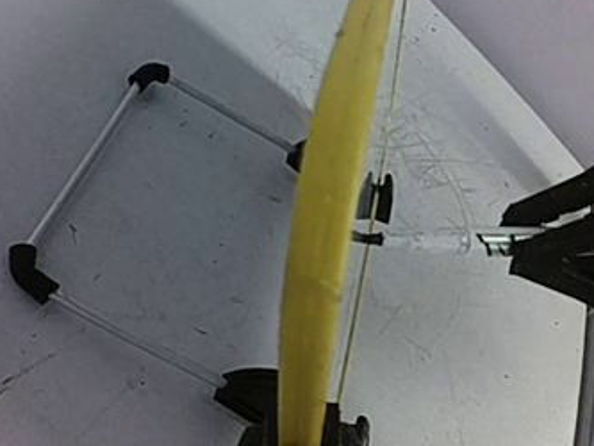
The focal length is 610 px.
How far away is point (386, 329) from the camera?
0.340 meters

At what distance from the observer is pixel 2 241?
22.7 cm

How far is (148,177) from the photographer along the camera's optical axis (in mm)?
293

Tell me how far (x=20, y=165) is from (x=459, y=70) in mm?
499

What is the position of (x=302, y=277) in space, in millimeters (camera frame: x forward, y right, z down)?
(63, 1, 6)

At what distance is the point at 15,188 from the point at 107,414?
0.103 meters

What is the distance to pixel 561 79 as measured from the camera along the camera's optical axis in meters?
0.708

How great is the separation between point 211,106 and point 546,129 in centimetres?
51.3

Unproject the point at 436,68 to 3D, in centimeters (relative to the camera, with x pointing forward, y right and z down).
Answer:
(59.0, 14.2, -15.4)

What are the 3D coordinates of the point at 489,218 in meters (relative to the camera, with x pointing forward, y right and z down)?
(0.484, 0.158, -0.001)

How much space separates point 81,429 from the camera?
0.209 m

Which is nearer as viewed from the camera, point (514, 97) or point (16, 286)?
point (16, 286)

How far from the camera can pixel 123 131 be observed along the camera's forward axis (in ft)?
0.976

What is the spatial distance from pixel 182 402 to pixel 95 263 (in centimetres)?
6.9

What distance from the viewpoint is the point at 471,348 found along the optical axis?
14.84 inches

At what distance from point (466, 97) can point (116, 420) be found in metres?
0.490

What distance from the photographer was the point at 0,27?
0.278 metres

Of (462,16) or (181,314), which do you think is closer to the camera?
(181,314)

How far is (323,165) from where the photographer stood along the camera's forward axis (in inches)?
2.37

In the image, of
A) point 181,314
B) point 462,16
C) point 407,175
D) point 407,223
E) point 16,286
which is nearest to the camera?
point 16,286

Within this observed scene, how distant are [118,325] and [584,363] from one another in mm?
384

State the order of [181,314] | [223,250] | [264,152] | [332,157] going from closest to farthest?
[332,157]
[181,314]
[223,250]
[264,152]

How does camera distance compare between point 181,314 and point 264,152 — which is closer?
point 181,314
